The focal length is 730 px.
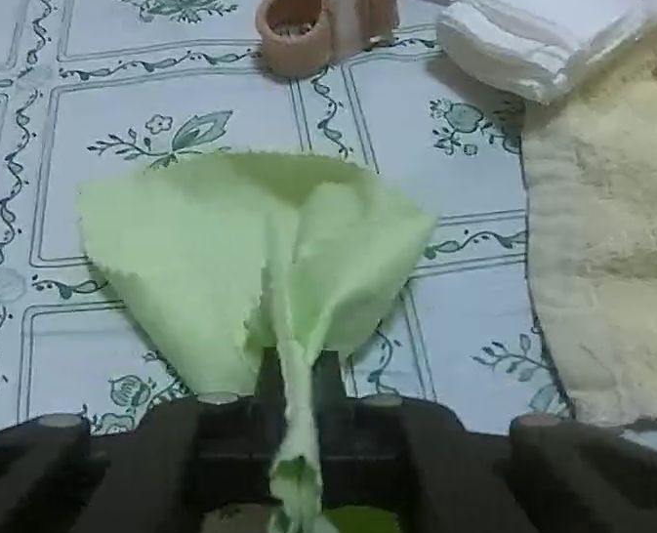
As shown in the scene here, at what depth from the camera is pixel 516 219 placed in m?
0.206

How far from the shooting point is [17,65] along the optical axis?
236mm

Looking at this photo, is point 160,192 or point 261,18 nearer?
point 160,192

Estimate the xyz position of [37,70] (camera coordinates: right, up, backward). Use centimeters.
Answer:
(-10.3, 6.7, -23.5)

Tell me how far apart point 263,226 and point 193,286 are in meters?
0.024

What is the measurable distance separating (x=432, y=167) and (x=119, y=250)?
95 millimetres

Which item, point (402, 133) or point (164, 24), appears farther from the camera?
point (164, 24)

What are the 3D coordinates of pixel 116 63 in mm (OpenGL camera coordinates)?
(-73, 69, -237)

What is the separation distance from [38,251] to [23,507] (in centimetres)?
13.4

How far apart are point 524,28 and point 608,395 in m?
0.112

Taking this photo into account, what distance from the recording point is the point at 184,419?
9.9 centimetres

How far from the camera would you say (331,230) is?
0.174 m

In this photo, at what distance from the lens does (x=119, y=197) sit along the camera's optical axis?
192 mm

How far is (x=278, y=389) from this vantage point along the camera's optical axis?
0.119m

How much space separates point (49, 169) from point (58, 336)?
0.193 feet

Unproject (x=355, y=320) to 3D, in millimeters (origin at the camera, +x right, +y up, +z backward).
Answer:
(6, -12, -163)

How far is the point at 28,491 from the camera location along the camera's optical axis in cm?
7.7

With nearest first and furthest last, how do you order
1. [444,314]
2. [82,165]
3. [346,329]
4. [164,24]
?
[346,329], [444,314], [82,165], [164,24]

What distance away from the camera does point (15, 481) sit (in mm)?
78

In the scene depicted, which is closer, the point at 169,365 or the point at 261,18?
the point at 169,365

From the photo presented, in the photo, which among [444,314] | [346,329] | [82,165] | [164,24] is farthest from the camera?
[164,24]

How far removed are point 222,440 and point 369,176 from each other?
0.096m

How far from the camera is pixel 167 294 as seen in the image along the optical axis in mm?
173
